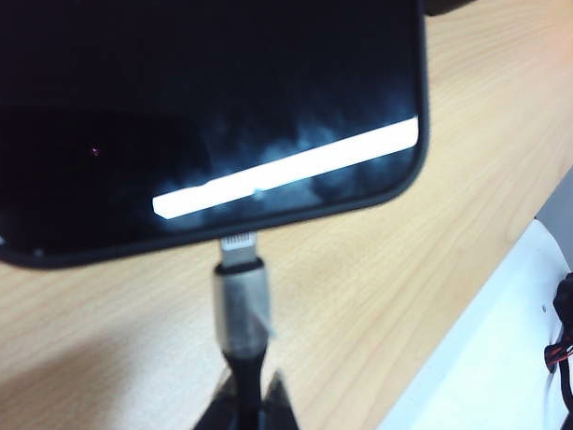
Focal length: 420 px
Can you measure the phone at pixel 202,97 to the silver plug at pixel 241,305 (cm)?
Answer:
It comes to 4cm.
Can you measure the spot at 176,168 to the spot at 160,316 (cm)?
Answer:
It comes to 10cm.
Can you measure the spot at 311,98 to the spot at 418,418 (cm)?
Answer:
It comes to 20cm.
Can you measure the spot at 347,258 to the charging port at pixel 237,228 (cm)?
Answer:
It comes to 14cm.
